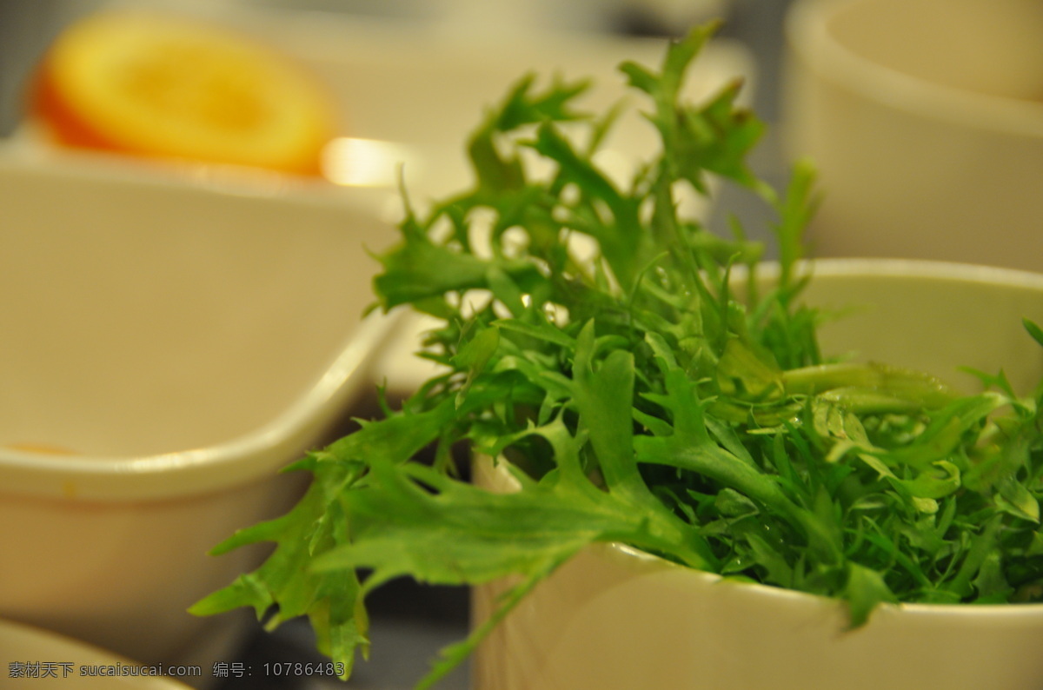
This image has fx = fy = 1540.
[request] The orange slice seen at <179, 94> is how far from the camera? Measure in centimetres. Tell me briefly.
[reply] It's roughly 38 cm from the lens.
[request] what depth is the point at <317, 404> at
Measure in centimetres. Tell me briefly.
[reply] Around 25 cm.
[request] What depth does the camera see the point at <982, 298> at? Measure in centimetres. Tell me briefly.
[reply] I'd say 24 cm.
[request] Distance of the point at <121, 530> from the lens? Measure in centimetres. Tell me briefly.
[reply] 24 cm or so.
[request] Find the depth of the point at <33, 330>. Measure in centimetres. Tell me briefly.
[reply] Around 31 cm.
